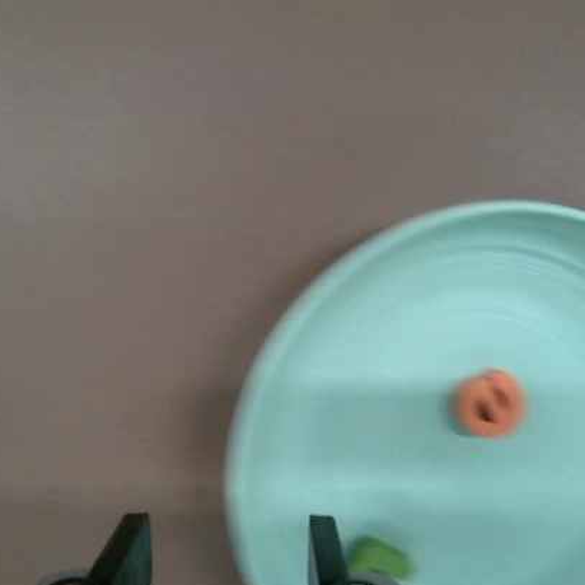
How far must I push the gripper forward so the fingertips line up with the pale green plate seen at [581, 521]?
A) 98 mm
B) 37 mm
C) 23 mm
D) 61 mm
D
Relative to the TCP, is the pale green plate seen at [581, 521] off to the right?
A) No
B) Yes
B
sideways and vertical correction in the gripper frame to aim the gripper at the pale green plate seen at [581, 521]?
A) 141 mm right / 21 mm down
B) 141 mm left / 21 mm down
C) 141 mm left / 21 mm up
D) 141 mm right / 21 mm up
A
